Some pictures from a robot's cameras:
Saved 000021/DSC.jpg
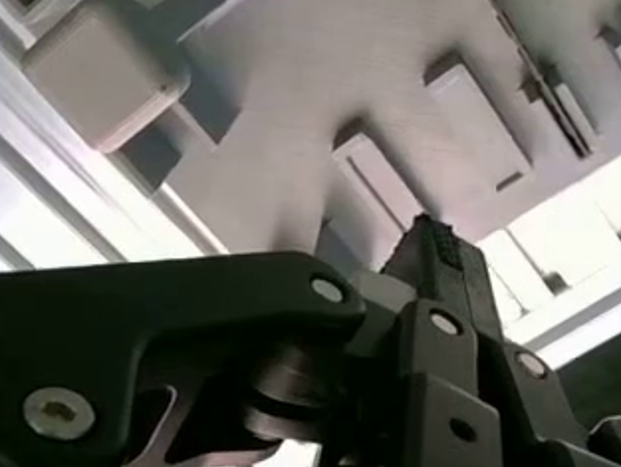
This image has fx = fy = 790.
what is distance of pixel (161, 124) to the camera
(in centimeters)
34.2
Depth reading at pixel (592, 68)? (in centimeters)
31.1
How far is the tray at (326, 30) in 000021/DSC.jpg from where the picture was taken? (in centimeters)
31.8
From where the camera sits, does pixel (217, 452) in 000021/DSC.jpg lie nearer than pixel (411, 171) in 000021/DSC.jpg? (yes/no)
yes
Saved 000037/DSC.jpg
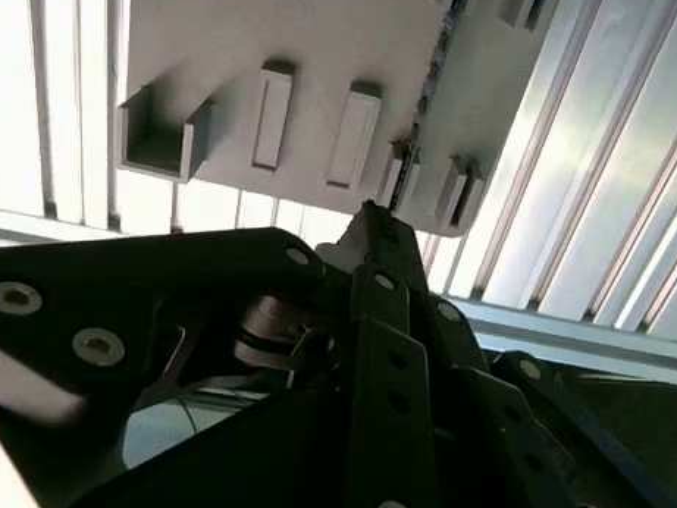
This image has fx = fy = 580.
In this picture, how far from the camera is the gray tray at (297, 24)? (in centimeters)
30.0
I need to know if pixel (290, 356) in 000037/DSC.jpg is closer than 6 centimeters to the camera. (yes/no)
no
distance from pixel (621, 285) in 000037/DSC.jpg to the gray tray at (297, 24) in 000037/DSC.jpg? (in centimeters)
25.8
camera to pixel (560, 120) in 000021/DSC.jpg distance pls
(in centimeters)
30.1
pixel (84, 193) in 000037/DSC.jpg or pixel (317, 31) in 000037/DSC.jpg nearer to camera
pixel (317, 31) in 000037/DSC.jpg
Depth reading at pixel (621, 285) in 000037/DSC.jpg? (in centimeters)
37.6
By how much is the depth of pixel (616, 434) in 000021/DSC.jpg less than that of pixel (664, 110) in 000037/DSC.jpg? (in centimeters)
20.7
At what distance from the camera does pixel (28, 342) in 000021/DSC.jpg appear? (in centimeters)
8.6
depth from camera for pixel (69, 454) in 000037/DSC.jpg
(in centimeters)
7.2
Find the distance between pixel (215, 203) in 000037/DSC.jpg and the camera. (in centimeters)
36.0
